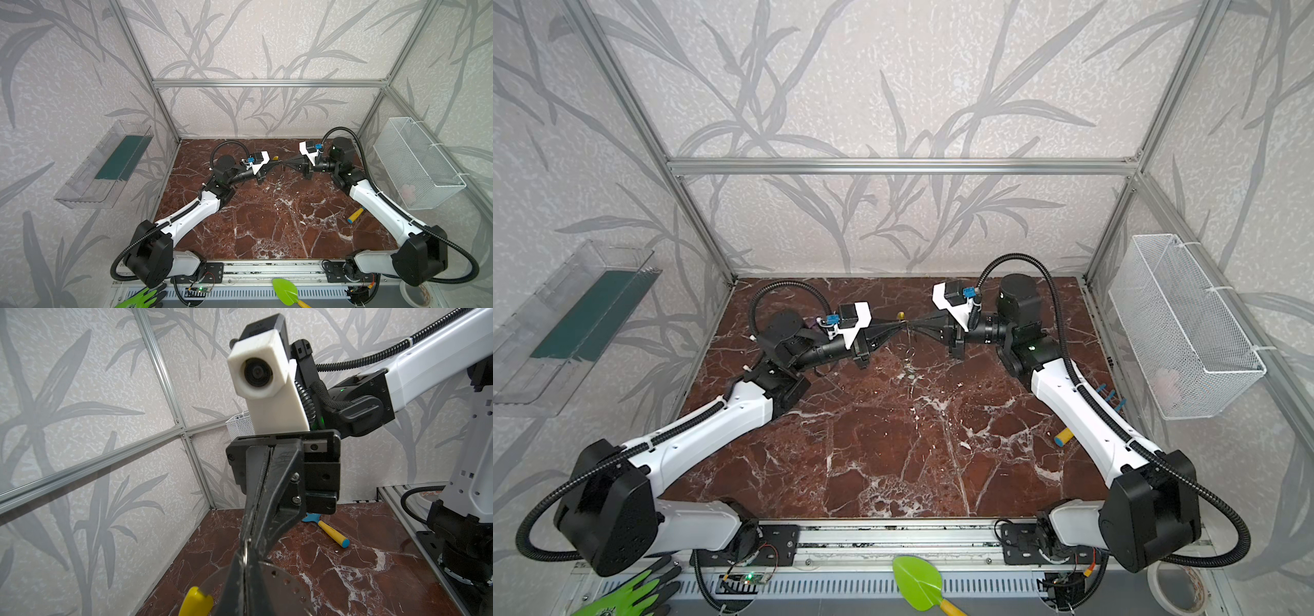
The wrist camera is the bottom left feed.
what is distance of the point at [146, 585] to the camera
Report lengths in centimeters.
54.3
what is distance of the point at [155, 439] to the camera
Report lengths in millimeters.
624
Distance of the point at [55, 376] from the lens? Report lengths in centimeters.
42.1
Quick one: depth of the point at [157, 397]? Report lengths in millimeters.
697
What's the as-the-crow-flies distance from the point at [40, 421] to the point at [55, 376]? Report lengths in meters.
0.116
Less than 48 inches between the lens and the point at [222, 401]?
Yes.
